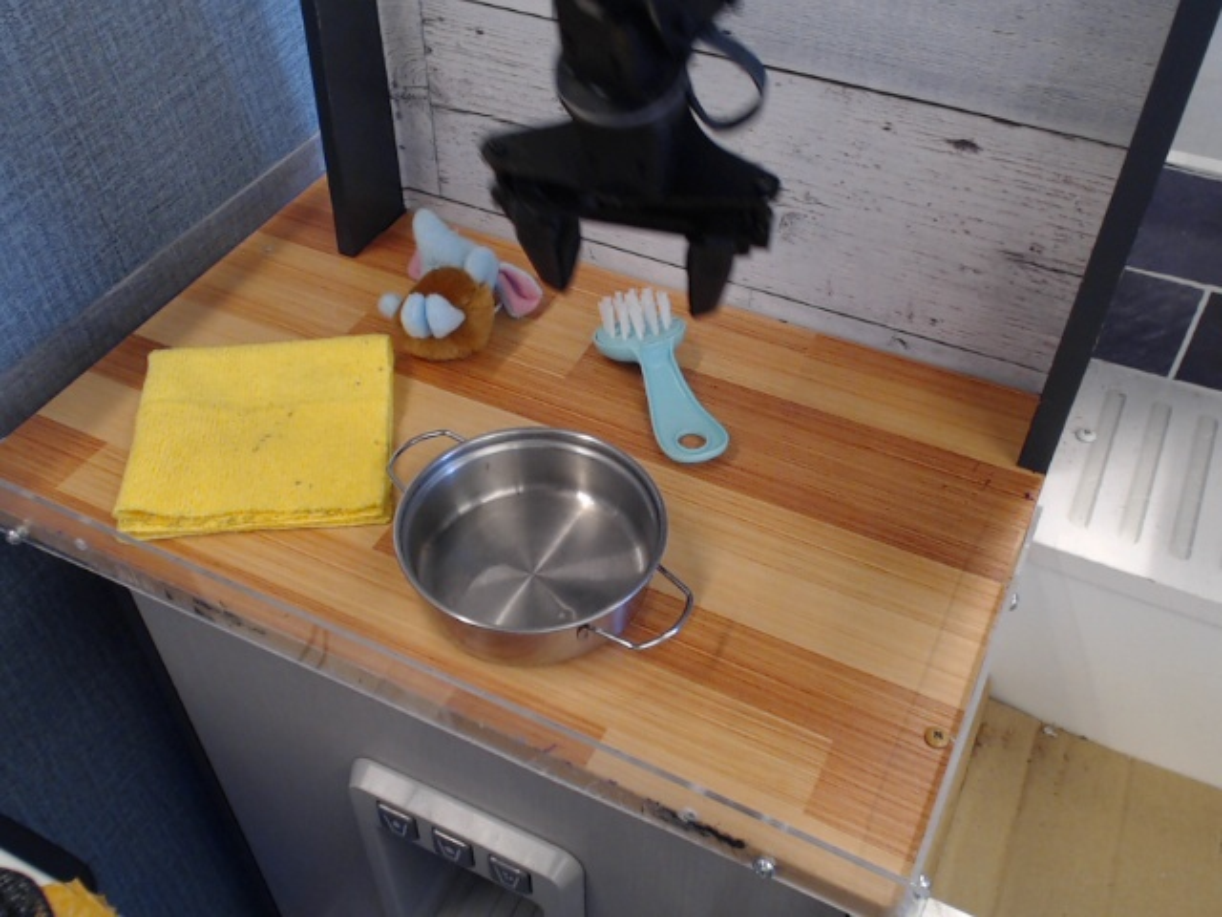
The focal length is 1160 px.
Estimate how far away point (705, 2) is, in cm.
33.0
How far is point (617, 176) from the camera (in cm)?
38.1
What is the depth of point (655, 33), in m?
0.330
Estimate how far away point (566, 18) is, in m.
0.329
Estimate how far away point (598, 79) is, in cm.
34.3
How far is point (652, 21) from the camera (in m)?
0.325
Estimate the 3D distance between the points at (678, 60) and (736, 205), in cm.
7.1
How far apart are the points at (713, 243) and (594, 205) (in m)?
0.045
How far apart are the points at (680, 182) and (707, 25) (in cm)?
5.9
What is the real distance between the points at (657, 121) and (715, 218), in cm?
5.1
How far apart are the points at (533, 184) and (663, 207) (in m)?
0.046
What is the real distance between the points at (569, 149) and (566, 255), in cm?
5.4
